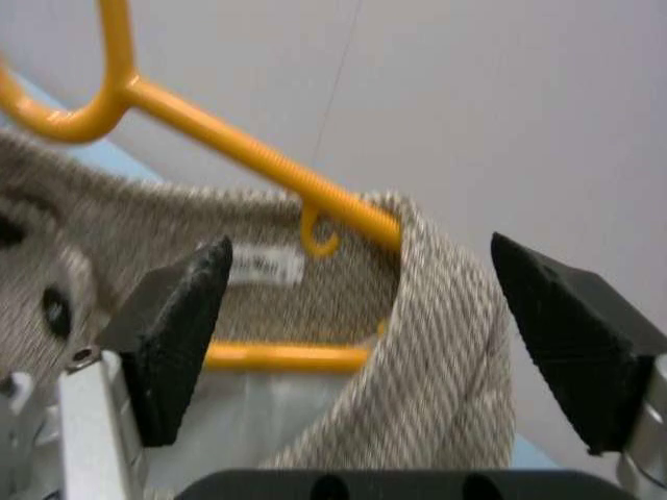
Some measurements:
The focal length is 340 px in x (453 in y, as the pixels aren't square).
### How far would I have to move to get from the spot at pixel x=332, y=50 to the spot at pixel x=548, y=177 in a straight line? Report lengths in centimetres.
36.2

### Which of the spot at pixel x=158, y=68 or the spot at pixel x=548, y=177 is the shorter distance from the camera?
spot at pixel x=548, y=177

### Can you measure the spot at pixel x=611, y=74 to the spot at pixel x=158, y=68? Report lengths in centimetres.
76.4

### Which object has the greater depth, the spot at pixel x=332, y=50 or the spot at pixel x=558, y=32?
spot at pixel x=332, y=50

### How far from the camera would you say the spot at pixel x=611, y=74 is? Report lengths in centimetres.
44.5

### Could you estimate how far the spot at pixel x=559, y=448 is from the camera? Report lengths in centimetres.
55.7

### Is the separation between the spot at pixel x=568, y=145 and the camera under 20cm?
No.

